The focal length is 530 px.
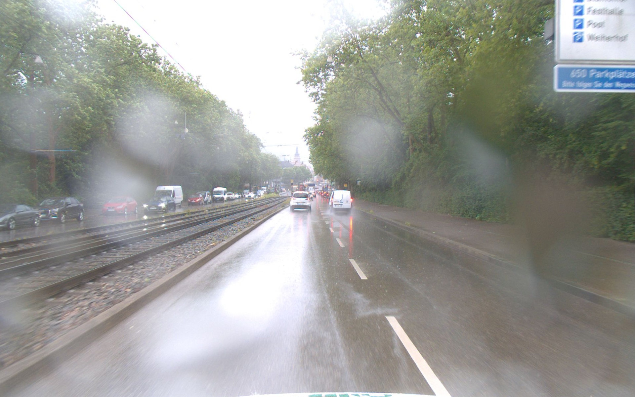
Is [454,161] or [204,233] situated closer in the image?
[204,233]

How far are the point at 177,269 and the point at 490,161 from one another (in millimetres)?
21877

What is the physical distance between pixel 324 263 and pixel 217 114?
234ft

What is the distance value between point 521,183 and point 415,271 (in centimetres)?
1418

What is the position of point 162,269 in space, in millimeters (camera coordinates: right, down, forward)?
(-2962, 1308, 9852)

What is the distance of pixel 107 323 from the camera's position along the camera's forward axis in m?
5.89

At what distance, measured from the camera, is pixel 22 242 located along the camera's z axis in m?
15.0

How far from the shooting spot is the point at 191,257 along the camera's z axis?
11744 millimetres

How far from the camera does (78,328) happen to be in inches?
213

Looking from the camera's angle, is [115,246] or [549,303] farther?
[115,246]

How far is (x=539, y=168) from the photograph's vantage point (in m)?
21.2

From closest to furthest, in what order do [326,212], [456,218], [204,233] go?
[204,233] → [456,218] → [326,212]

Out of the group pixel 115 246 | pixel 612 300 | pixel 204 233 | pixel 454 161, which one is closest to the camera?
pixel 612 300

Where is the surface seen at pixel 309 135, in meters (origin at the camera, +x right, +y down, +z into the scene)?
(-2.02, -8.43, 78.60)

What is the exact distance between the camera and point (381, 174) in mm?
58135

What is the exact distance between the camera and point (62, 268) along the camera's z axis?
414 inches

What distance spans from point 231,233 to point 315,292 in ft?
34.8

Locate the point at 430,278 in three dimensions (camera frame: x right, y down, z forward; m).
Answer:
(1.96, 1.44, 9.75)

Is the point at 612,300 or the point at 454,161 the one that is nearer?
the point at 612,300

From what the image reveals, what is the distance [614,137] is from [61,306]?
1331 centimetres

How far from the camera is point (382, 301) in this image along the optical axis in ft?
24.9

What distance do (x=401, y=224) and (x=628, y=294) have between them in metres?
18.4

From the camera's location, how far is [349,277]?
9.72m
